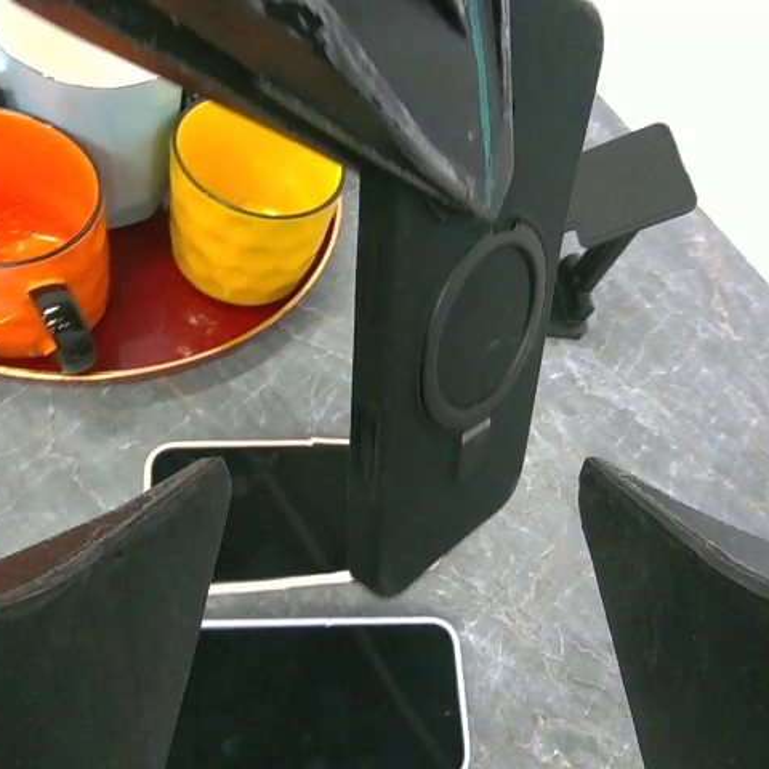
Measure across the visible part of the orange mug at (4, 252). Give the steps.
True span: about 11.2 cm
Opposite edges: (4, 109), (4, 358)
Span in pixels = 358 - 109 = 249 px
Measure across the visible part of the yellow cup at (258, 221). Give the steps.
True span: about 8.4 cm
Opposite edges: (169, 178), (318, 250)
Span in pixels = sqrt((318 - 169)^2 + (250 - 178)^2) = 165 px
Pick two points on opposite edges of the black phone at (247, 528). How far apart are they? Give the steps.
True span: about 7.6 cm
Opposite edges: (246, 440), (249, 591)
Span in pixels = sqrt((249 - 246)^2 + (591 - 440)^2) = 151 px
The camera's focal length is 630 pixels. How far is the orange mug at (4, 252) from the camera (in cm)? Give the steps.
Distance = focal length * true span / span in pixels = 630 * 11.2 / 249 = 28.3 cm
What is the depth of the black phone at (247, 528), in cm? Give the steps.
Distance = focal length * true span / span in pixels = 630 * 7.6 / 151 = 31.7 cm
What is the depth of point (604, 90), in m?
0.652
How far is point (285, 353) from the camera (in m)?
0.373
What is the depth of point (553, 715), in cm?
32.8
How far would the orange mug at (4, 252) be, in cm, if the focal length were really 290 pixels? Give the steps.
Distance = focal length * true span / span in pixels = 290 * 11.2 / 249 = 13.0 cm
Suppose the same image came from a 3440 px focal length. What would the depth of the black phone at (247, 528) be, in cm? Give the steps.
Distance = focal length * true span / span in pixels = 3440 * 7.6 / 151 = 173.1 cm
